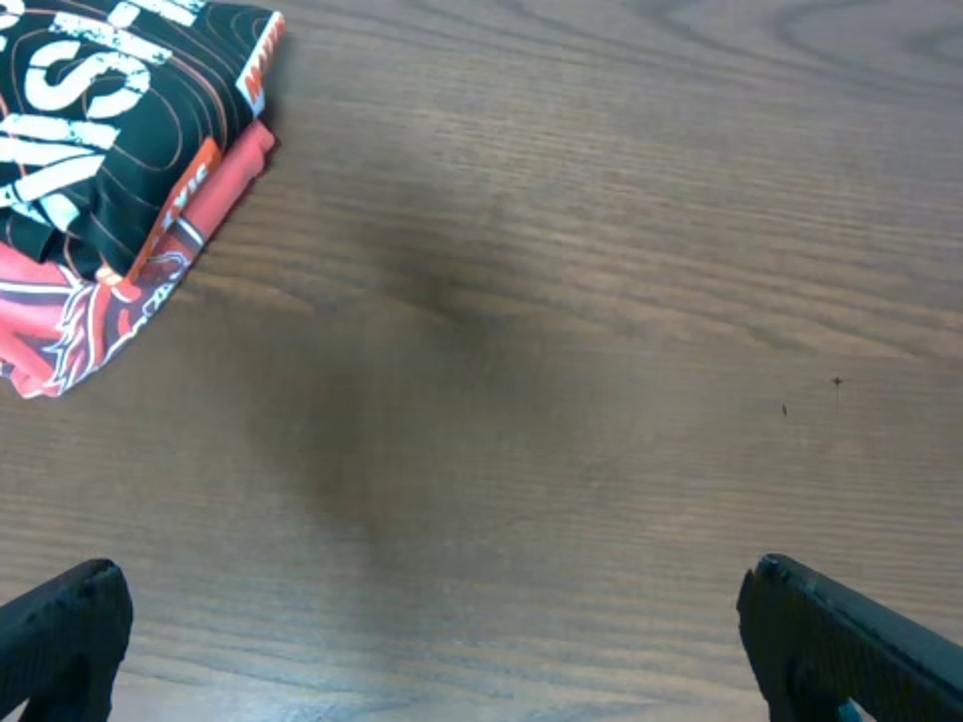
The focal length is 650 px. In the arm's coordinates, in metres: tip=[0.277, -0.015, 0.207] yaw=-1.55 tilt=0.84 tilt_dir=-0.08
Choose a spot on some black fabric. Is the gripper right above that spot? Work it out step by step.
Black fabric: at (25, 113)
Spot straight below the gripper: (381, 614)
Offset right in the image ≈ -0.165 m
Offset up in the image ≈ 0.197 m
Image right, in the arm's axes = (cos(yaw), sin(yaw)) = (cos(-1.55), sin(-1.55)) = (0.021, -1.000)
Image up, in the arm's axes = (-sin(yaw), cos(yaw)) = (1.000, 0.021)
Move = offset right × image right + offset up × image up = -0.165 × (0.021, -1.000) + 0.197 × (1.000, 0.021) = (0.194, 0.169) m
New position = tip + move = (0.277, -0.015) + (0.194, 0.169) = (0.471, 0.154) m
Distance to move = √(0.194² + 0.169²) = 0.257 m
Lined up (within 0.02 m)? 0.257 ≥ 0.02, so no
